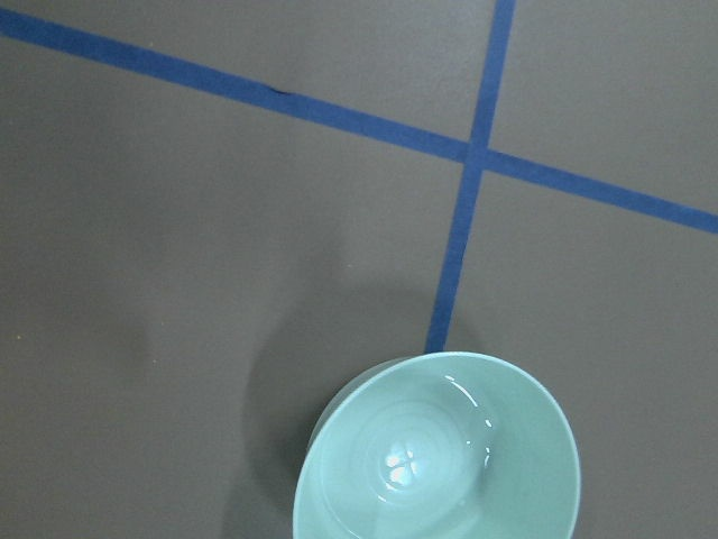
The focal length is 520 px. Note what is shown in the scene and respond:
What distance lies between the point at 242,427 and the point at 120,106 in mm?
144

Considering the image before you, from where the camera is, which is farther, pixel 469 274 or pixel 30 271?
pixel 469 274

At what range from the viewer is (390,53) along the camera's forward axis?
0.233 meters

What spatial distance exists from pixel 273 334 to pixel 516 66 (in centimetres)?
16.9

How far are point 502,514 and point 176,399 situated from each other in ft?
0.518

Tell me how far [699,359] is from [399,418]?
17.4cm

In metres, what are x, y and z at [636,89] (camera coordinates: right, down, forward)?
(0.141, -0.093, 0.264)

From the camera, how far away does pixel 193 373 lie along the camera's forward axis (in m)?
0.222

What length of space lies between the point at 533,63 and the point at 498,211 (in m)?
0.073

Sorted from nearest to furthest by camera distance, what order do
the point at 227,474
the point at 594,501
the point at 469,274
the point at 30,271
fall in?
the point at 30,271
the point at 227,474
the point at 469,274
the point at 594,501

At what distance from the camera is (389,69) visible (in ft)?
0.767

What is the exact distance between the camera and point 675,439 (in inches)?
11.14

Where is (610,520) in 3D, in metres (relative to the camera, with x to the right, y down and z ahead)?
(0.134, 0.133, 0.277)

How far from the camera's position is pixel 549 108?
253 mm

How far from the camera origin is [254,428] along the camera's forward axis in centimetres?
23.0

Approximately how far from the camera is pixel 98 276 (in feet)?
0.694

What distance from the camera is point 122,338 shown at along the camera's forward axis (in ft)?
0.705

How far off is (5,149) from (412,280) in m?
0.175

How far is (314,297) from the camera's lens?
23.2cm

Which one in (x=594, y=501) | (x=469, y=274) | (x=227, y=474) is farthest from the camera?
(x=594, y=501)

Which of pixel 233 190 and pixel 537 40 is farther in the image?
pixel 537 40

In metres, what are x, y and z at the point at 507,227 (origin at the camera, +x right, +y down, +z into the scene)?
(0.072, -0.021, 0.252)

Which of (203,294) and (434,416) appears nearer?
(203,294)
